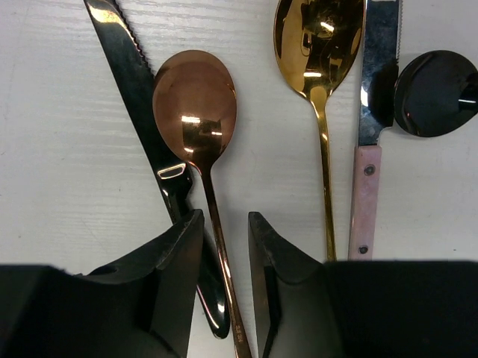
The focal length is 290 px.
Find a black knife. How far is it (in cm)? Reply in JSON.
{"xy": [127, 60], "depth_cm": 13.7}
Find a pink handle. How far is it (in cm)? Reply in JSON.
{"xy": [367, 156], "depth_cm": 14.8}
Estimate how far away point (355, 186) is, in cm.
15.5
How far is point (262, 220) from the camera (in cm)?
12.5
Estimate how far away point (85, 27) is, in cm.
13.6
